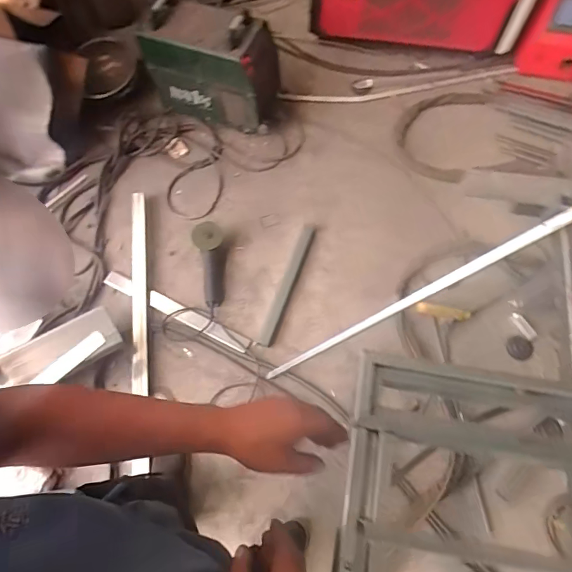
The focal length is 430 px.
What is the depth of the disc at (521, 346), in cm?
150.2
